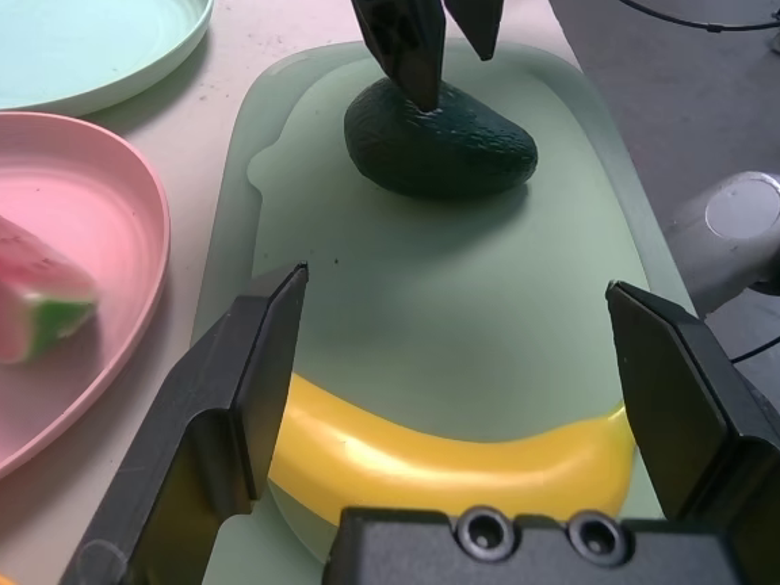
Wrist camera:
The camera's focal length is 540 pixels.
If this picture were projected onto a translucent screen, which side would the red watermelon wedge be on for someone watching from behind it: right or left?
right
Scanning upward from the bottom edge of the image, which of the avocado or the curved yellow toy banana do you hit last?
the avocado
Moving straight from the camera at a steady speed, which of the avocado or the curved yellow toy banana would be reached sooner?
the curved yellow toy banana
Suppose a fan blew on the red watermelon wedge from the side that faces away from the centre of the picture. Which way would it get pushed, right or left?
right
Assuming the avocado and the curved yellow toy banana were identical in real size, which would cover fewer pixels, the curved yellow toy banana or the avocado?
the avocado
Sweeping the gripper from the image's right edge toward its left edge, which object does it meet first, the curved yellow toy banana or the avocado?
the avocado
